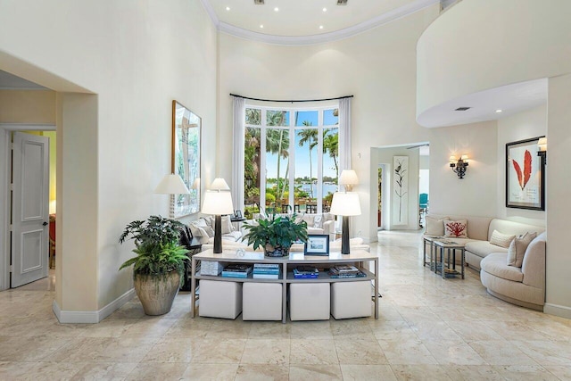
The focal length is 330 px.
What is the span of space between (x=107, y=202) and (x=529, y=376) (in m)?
4.48

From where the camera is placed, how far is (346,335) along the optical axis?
3.40m

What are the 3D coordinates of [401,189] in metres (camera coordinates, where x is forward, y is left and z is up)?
(11.82, -4.18, 0.03)

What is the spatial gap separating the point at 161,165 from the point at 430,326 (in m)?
4.44

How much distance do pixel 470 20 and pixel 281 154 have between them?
237 inches

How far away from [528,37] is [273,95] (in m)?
6.55

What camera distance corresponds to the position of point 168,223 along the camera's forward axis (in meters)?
4.32

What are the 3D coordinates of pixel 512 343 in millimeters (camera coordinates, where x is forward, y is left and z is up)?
(3262, -2264, -1530)

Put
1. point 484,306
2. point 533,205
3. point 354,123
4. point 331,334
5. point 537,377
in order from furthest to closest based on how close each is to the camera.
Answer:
1. point 354,123
2. point 533,205
3. point 484,306
4. point 331,334
5. point 537,377

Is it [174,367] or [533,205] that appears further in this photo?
[533,205]

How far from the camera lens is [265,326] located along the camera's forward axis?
143 inches

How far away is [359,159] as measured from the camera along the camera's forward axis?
9203mm

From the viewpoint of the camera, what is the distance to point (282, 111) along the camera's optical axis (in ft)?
32.6

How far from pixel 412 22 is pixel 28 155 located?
8696mm

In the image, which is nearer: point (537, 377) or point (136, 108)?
point (537, 377)

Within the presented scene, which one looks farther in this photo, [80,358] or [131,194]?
[131,194]

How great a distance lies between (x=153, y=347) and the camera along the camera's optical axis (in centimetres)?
313

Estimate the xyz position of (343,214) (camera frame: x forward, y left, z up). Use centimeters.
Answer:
(402, -72, -30)

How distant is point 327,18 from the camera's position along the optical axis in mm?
8703

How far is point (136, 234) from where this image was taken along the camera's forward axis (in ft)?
14.8

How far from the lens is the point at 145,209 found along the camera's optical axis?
4.80 meters

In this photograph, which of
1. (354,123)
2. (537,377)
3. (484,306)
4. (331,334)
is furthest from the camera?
(354,123)

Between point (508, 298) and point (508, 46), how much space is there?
3.37 m
